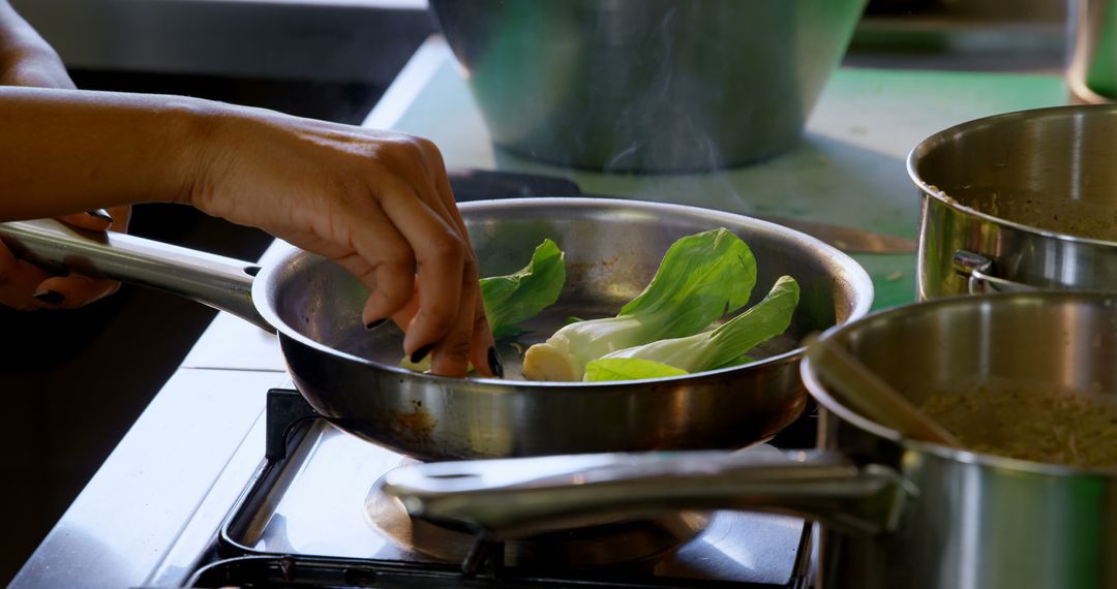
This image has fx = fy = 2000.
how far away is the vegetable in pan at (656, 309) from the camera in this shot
0.862m.
